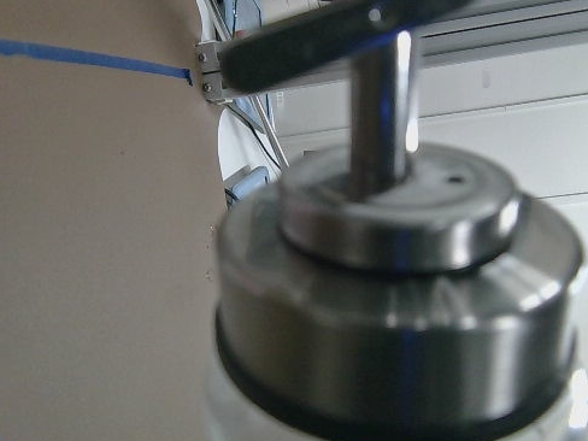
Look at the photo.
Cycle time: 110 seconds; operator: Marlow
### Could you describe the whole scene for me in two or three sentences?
A shiny metal object with a rod and a dark handle on top fills much of the view, close to the camera and a little blurry. Behind it is a plain brown surface with a strip of blue tape, and metal framing and pale walls are visible beyond that.

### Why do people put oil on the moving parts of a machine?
Oil reduces friction, so the parts move smoothly and wear out more slowly.

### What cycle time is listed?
110 seconds

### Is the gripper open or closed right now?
I can't tell, because no gripper fingers are clearly in view.

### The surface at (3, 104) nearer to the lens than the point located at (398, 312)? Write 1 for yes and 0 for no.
0

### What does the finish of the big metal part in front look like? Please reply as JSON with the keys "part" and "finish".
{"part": "metal top", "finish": "smooth and shiny"}

